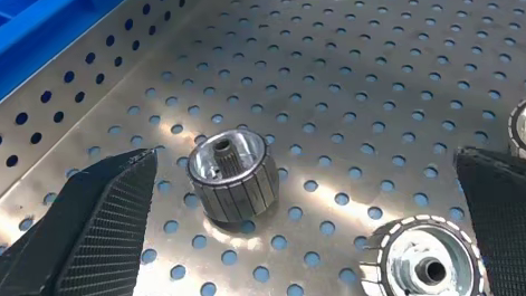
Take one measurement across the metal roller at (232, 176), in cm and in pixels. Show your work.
Real span ≈ 3.8 cm
Edge pixels: (196, 193), (271, 158)
Apparent span = sqrt((271 - 196)^2 + (193 - 158)^2) = 83 px
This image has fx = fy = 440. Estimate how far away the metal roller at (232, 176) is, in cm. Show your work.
Depth = focal length * real span / apparent span = 440 * 3.8 / 83 = 20.1 cm
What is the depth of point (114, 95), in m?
0.29
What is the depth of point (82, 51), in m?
0.26
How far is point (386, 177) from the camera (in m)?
0.23
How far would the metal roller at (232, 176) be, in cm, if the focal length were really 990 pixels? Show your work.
Depth = focal length * real span / apparent span = 990 * 3.8 / 83 = 45.3 cm
